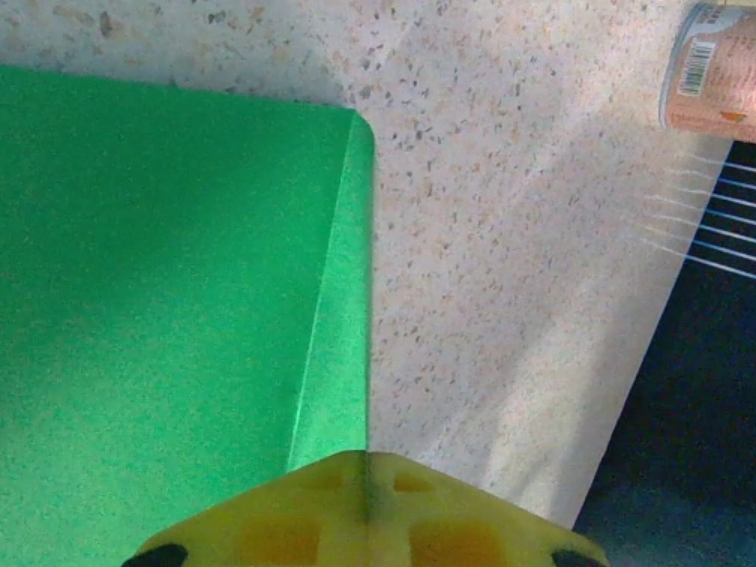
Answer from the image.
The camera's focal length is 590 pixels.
How far are you from the small can near <743, 62>? Measure from the fingertips. Report lengths in millimetres.
Answer:
338
lateral offset of the green sheet near <126, 264> from the gripper fingers (millimetres)? Positive means left.
Answer:
+46
How far is the green sheet near <126, 264> displaced vertically from the end effector's aim, in the end effector frame (millimetres)? Positive means up.
Answer:
+23
Project the fingertip-to-green sheet near <126, 264> vector onto the approach axis: how long is it (millimetres)?
Answer:
31
